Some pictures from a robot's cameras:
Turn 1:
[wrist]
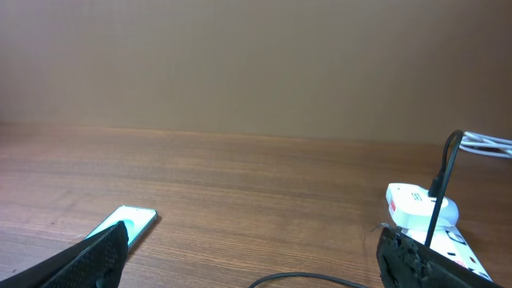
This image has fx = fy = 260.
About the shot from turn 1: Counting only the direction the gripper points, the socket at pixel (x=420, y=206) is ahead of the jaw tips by 182 millimetres.
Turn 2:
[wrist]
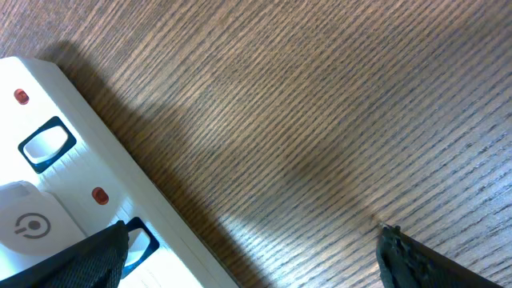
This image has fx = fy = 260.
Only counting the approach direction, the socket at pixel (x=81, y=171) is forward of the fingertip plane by 17 millimetres.
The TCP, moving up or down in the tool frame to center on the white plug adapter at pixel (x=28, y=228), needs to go 14 millimetres up.
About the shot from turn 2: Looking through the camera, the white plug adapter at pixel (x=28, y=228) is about 79 millimetres away.
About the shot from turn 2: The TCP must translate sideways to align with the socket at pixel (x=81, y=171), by 69 millimetres to the left.
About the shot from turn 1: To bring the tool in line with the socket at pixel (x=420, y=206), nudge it right.
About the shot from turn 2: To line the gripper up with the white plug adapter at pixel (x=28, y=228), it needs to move 69 millimetres to the left.
